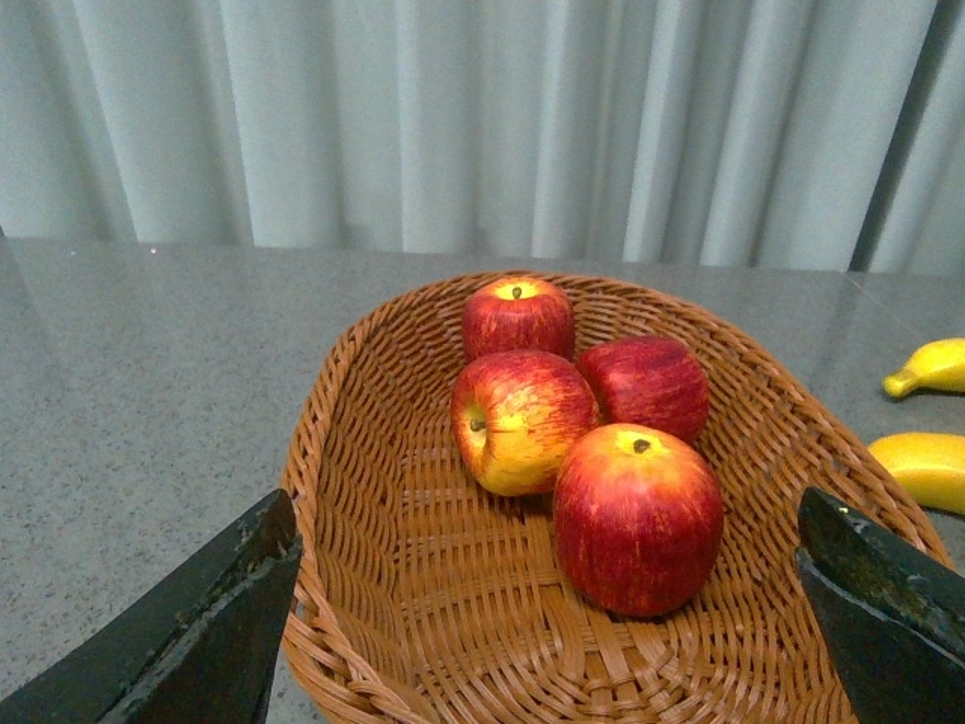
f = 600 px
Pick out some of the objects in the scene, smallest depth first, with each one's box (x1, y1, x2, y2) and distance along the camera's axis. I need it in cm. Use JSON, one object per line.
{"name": "red apple", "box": [553, 424, 724, 617], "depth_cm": 21.7}
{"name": "red apple", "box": [451, 350, 599, 496], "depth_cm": 26.3}
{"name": "red apple", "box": [576, 335, 709, 443], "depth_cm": 28.8}
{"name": "yellow banana", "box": [868, 431, 965, 514], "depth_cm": 31.9}
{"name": "red apple", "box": [461, 276, 574, 362], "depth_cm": 34.4}
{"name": "yellow banana", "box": [882, 338, 965, 398], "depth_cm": 41.4}

